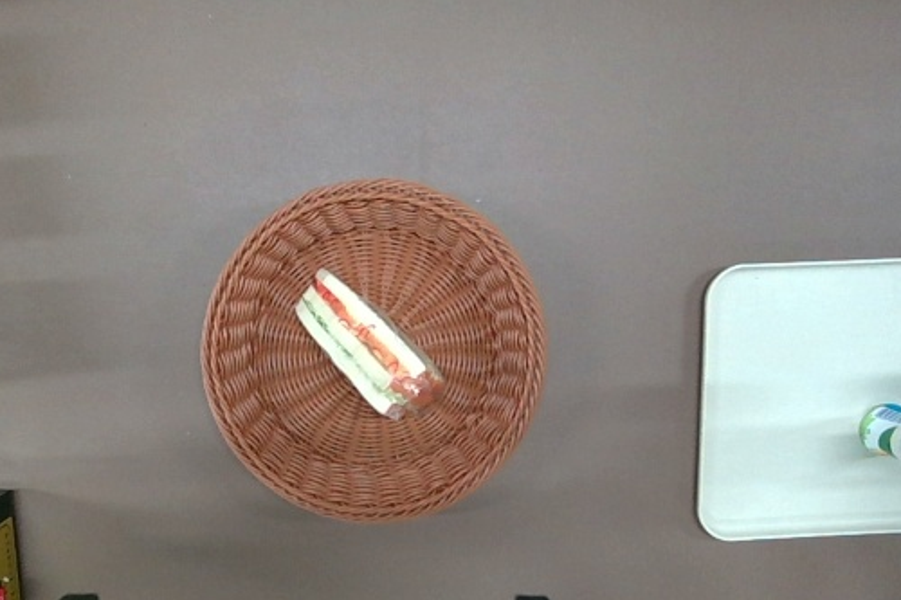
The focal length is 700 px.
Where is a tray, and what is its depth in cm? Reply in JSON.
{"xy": [793, 391], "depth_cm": 64.7}
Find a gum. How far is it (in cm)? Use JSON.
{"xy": [883, 427], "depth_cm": 62.6}
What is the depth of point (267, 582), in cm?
66.3
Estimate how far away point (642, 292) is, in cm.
63.2
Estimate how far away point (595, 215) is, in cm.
61.9
